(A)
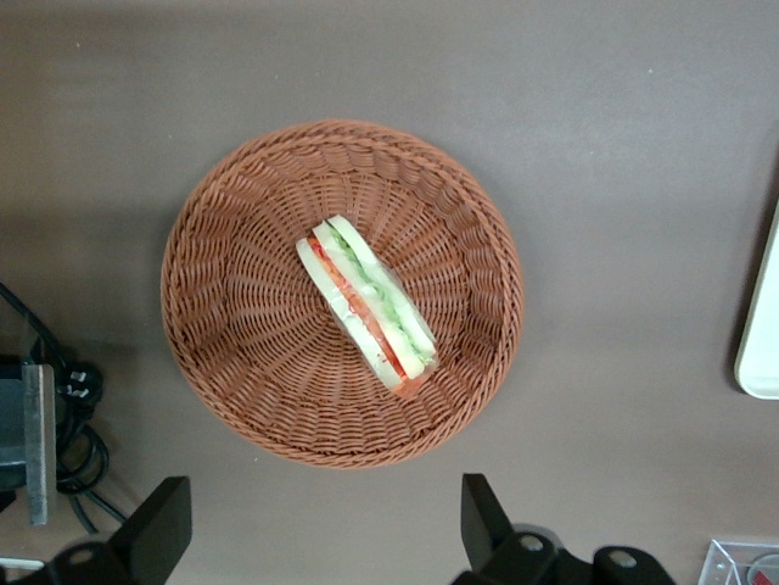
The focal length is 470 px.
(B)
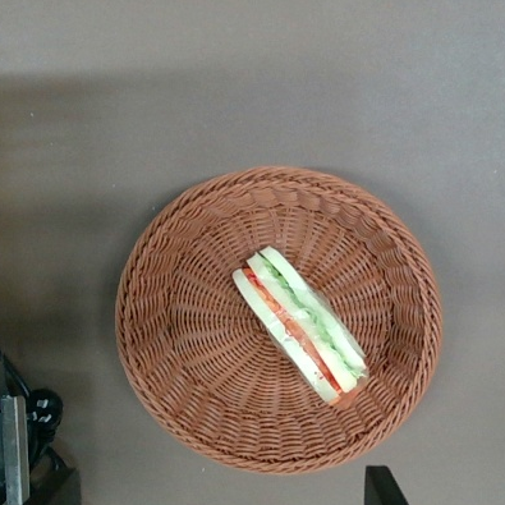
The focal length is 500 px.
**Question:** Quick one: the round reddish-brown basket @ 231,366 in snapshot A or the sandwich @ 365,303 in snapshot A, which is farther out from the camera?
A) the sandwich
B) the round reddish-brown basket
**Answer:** B

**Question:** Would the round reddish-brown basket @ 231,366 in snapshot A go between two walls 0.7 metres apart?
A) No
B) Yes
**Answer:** B

